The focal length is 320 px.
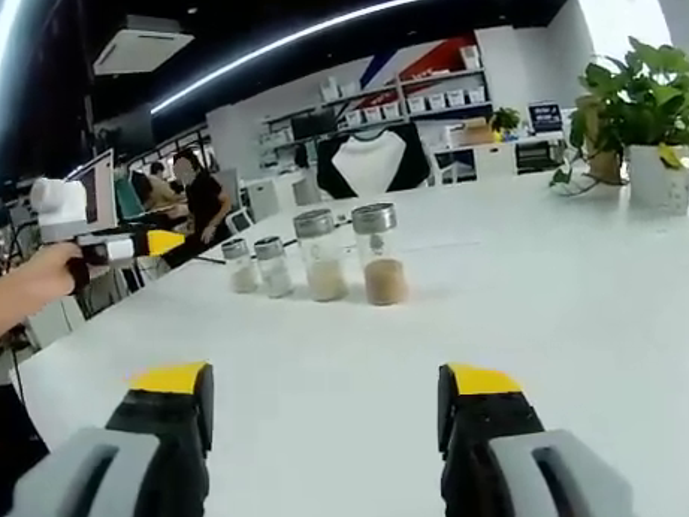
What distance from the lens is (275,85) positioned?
5085 millimetres

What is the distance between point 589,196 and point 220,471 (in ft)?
2.80

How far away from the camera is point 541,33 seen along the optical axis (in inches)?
127.26

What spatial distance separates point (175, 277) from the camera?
696 mm

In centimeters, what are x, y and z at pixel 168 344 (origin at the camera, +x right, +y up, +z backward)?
(-25.2, -13.2, -39.5)

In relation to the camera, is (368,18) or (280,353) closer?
(280,353)

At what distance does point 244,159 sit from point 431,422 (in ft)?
19.59

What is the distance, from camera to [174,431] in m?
0.07

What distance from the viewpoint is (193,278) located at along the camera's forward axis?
2.173 ft

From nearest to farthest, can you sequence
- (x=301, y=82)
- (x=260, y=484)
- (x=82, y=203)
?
1. (x=260, y=484)
2. (x=82, y=203)
3. (x=301, y=82)

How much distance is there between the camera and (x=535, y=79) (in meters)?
3.58

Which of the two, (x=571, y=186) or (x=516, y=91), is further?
(x=516, y=91)

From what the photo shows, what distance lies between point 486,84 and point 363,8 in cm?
224.3

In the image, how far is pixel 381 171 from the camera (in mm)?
1233

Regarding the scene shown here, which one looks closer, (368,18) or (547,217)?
(547,217)

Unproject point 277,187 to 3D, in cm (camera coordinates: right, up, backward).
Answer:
(-76.6, 80.6, -347.3)

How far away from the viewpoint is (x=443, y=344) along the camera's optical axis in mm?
301

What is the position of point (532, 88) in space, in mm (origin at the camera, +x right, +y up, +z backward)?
(2929, 2459, -3643)

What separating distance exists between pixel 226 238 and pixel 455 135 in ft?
7.31

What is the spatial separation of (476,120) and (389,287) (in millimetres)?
2836

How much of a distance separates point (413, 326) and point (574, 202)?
0.55 metres

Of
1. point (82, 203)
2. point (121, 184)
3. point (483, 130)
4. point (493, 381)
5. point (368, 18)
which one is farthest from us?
point (368, 18)

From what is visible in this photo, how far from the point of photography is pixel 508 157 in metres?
2.39
